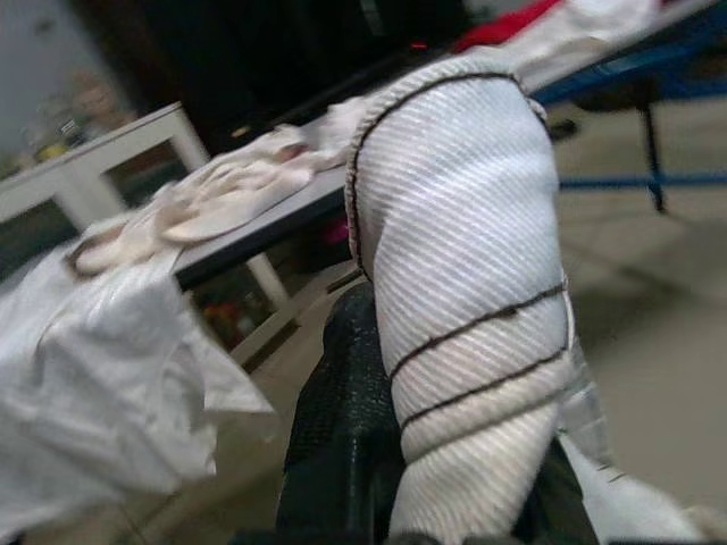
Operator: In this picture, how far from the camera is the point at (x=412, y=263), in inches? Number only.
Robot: 2.2
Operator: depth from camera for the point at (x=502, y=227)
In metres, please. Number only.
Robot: 0.055
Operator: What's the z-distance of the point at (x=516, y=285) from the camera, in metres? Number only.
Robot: 0.055
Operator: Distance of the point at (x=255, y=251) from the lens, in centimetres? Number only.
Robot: 50.9
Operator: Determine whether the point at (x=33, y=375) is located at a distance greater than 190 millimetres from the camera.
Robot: Yes
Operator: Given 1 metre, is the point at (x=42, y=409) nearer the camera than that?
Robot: Yes
